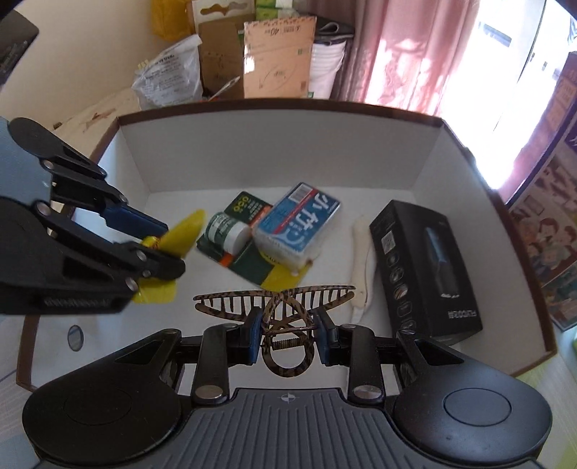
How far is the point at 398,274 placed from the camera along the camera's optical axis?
0.203 metres

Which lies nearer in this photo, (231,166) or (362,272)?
(362,272)

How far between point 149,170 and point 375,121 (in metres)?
0.242

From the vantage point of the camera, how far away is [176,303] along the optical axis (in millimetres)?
228

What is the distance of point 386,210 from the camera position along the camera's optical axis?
0.229m

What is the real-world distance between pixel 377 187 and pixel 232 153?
0.172m

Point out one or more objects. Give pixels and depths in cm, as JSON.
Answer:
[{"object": "small jar", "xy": [230, 234], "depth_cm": 23.8}, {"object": "box", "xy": [274, 151], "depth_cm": 26.0}, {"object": "black carton", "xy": [425, 266], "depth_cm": 19.0}, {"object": "blue packet", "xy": [299, 223], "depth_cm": 23.9}, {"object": "white stick", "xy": [360, 259], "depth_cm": 24.5}, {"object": "yellow packet", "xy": [180, 234], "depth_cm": 15.3}]

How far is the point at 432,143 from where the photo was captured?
0.794 ft

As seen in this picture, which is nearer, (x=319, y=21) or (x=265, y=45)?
(x=265, y=45)

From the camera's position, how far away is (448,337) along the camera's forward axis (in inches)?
6.86

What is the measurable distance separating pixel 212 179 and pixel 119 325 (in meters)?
0.182

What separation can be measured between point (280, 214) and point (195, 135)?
11.4 cm

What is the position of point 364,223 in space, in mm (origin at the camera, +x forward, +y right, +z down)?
(267, 83, -26)

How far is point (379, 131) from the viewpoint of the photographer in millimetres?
238

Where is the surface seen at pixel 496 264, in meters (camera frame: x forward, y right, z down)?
(0.169, 0.173, 0.013)

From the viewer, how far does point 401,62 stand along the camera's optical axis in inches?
34.18

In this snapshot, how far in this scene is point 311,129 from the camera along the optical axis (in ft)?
0.785
